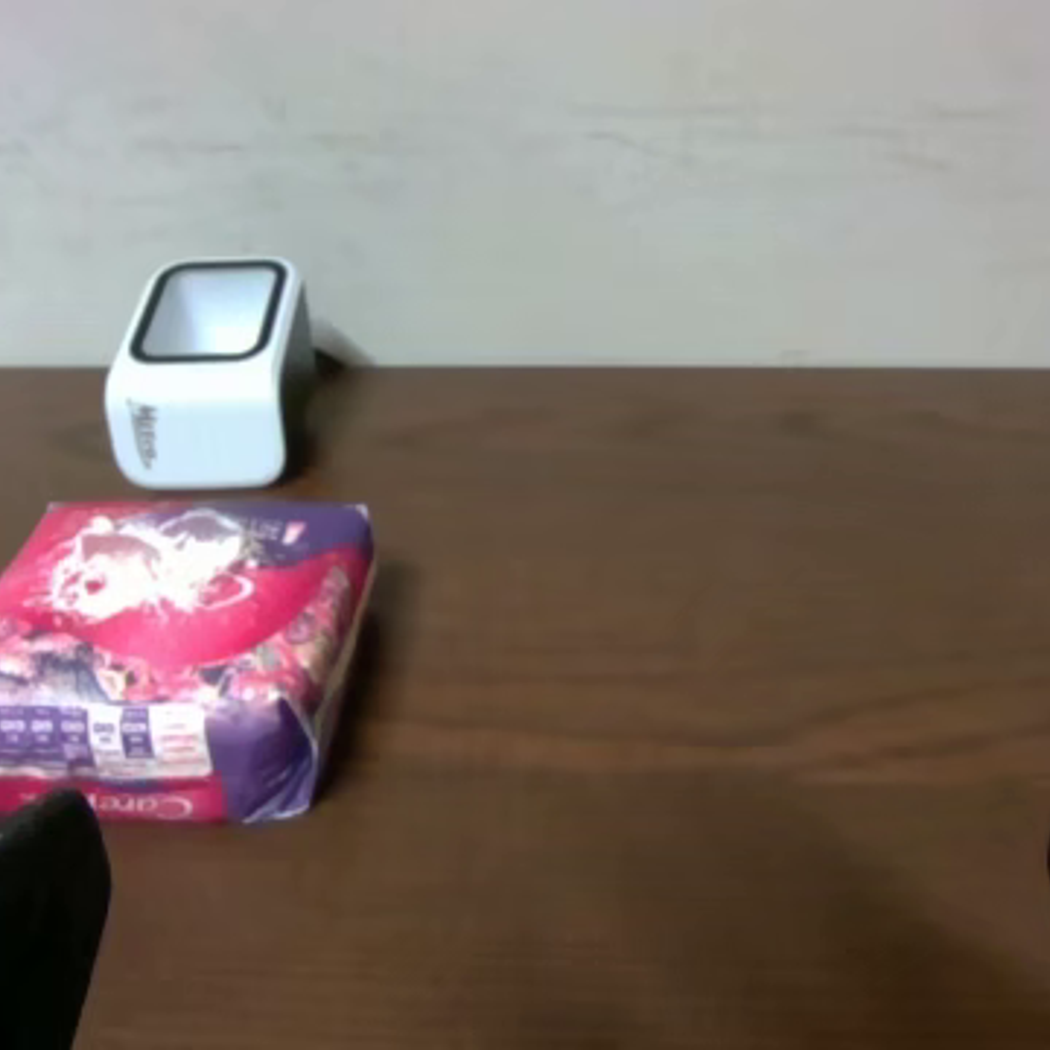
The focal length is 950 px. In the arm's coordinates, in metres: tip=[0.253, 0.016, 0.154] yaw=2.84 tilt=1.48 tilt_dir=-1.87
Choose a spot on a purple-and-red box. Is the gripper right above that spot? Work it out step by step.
Purple-and-red box: pixel (135, 681)
Going straight down, the gripper lands: below the image
Error right in the image ~ -0.129 m
Error up in the image ~ 0.155 m
Image right, in the arm's axes = (cos(yaw), sin(yaw)) = (cos(2.84), sin(2.84)) = (-0.955, 0.297)
Image up, in the arm's axes = (-sin(yaw), cos(yaw)) = (-0.297, -0.955)
Move = error right * image right + error up * image up = -0.129 * (-0.955, 0.297) + 0.155 * (-0.297, -0.955) = (0.077, -0.186) m
Target = tip + move = (0.253, 0.016) + (0.077, -0.186) = (0.330, -0.170) m
Distance to move = sqrt(0.077**2 + (-0.186)**2) = 0.201 m
Lined up (within 0.02 m)? 0.201 >= 0.02, so no
